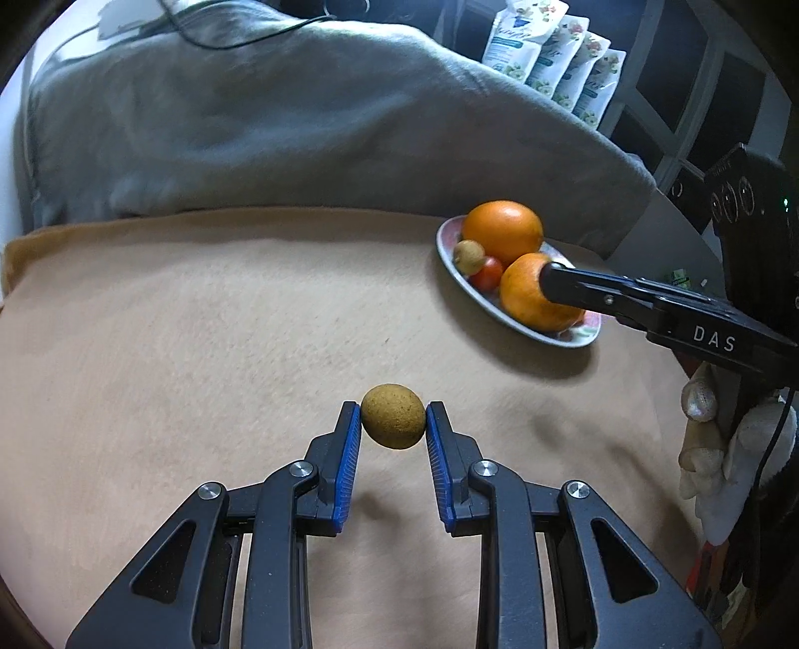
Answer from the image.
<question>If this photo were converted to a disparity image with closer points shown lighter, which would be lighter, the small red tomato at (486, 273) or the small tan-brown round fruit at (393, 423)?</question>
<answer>the small tan-brown round fruit</answer>
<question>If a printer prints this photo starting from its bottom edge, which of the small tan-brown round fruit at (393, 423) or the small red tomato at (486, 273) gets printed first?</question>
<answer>the small tan-brown round fruit</answer>
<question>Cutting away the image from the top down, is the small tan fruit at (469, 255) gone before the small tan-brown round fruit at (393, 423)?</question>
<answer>yes</answer>
